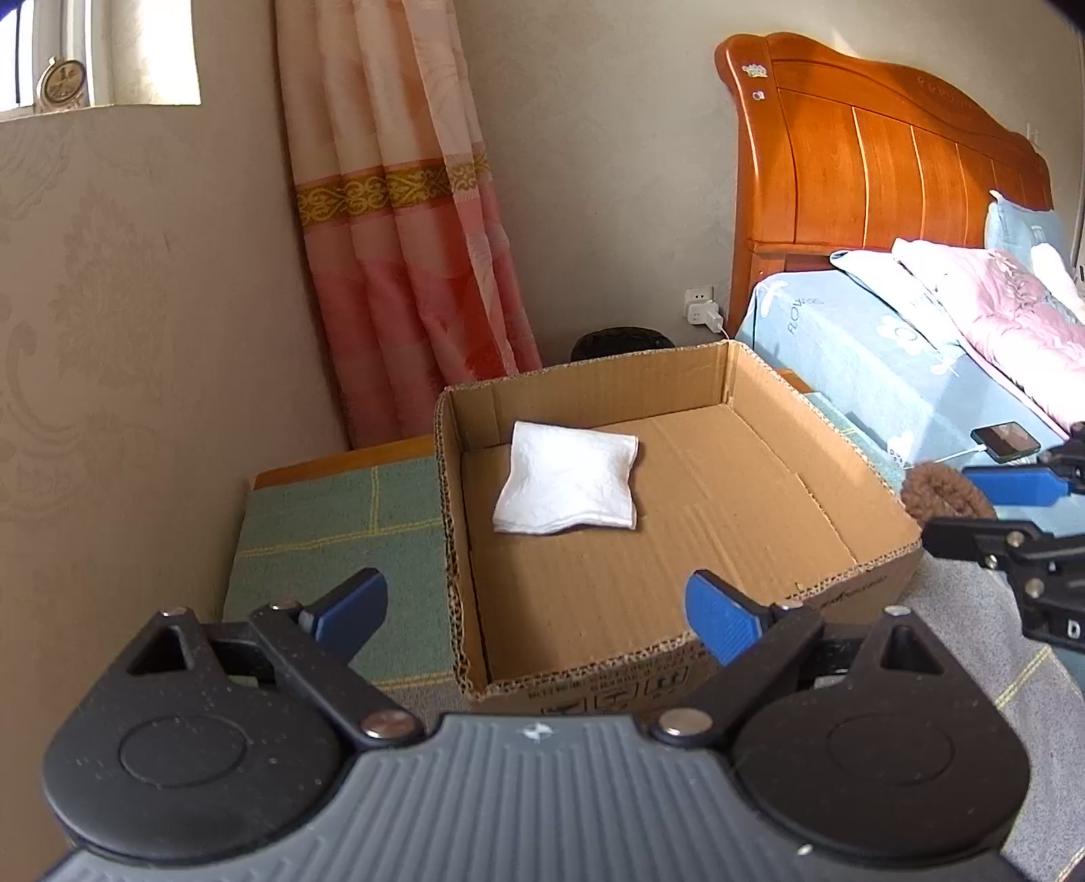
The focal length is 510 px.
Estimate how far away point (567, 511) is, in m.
0.322
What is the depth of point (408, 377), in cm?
77.5
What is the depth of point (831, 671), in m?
0.076
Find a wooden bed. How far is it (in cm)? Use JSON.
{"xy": [881, 157], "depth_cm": 91.5}
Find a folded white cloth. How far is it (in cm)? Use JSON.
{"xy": [569, 484], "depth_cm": 34.0}
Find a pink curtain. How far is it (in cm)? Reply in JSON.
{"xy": [401, 224], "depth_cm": 65.9}
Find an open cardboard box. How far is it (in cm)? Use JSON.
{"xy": [875, 543], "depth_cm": 25.5}
